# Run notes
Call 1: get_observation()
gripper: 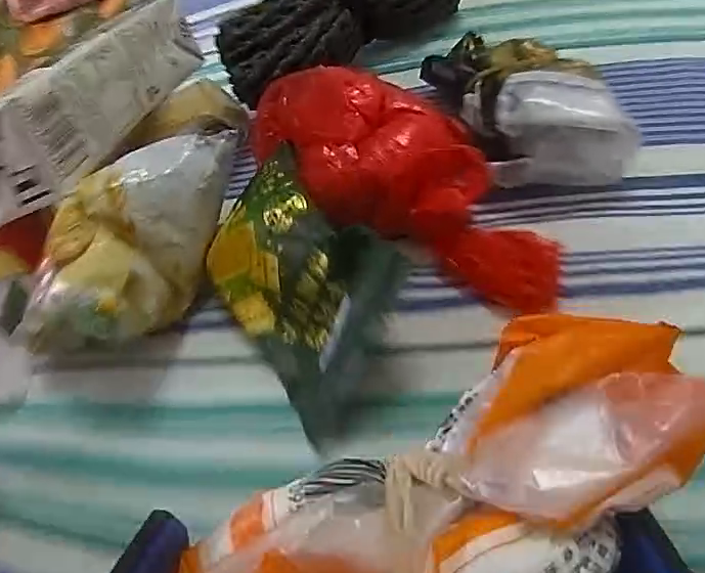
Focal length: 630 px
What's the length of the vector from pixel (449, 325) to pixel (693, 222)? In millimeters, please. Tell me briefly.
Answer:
roughly 79 mm
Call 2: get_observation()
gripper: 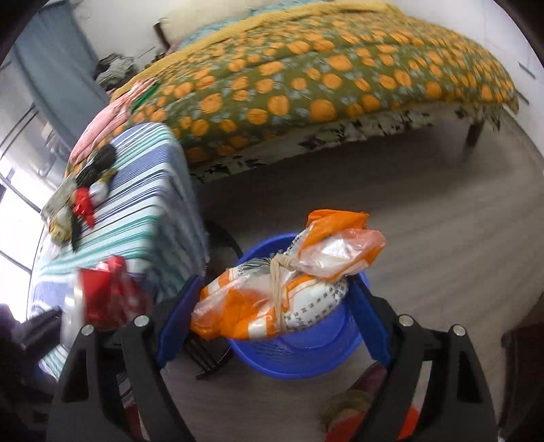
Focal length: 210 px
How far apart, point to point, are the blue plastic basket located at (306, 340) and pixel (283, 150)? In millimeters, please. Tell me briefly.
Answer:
My estimate is 502 mm.
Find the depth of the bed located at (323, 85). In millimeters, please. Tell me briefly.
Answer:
It's about 349 mm away.
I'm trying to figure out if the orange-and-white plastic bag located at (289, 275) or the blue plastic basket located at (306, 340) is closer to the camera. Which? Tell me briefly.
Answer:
the orange-and-white plastic bag
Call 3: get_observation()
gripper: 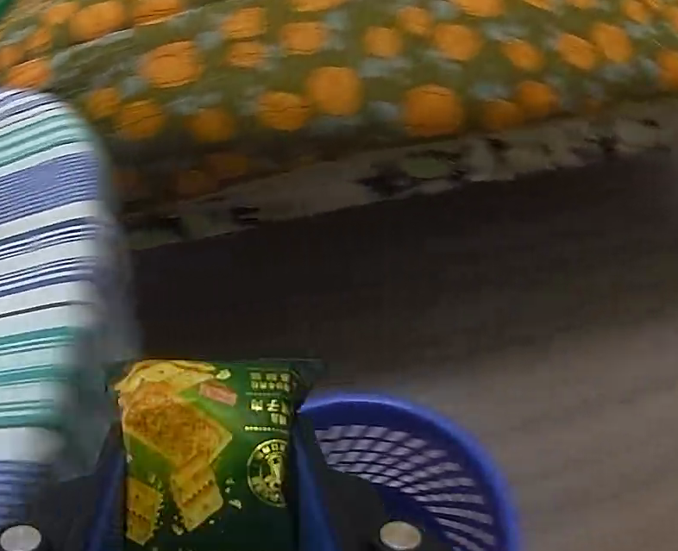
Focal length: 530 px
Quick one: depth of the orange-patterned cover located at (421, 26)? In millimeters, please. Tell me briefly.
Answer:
450 mm, roughly.
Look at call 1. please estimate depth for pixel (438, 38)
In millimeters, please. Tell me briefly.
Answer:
About 266 mm from the camera.
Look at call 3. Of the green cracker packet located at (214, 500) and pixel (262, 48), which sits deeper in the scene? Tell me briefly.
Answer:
Probably pixel (262, 48).
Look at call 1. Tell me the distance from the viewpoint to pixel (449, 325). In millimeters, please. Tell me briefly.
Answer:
171 mm, roughly.
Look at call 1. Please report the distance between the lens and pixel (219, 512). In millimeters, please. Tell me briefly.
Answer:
That's 158 mm.
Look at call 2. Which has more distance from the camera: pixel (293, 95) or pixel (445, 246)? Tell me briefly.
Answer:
It's pixel (445, 246).
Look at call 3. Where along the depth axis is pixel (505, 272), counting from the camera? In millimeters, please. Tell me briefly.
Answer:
I'd say 782 mm.
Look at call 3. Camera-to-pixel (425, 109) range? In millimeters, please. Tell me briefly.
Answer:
That's 456 mm.
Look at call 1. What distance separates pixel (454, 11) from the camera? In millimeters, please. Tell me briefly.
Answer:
The camera is 272 mm from pixel (454, 11).
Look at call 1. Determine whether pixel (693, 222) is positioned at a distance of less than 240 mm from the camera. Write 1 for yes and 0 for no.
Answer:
1
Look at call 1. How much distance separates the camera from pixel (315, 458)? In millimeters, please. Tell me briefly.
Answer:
Roughly 159 mm.
